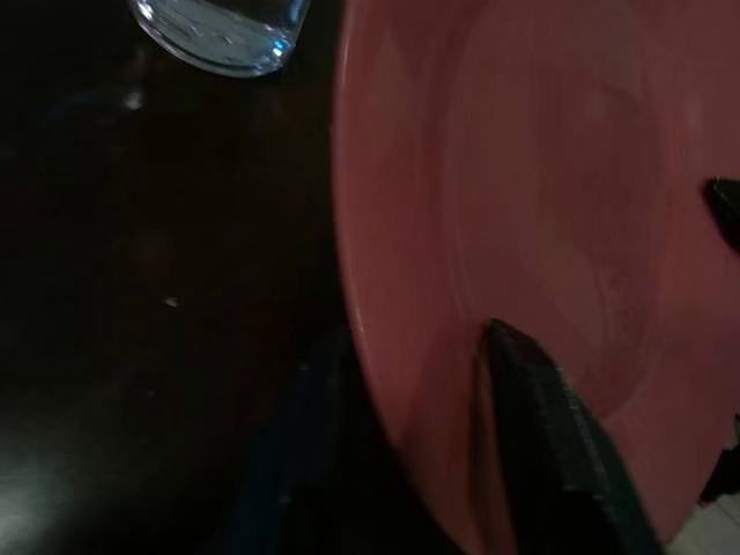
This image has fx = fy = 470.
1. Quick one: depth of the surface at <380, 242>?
0.084 m or so.
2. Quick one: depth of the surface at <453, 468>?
0.089 m or so.
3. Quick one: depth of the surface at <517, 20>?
0.122 m or so.
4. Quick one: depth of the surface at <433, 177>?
0.103 m or so.
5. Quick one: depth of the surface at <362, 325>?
0.079 m or so.
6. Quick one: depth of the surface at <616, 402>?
0.149 m or so.
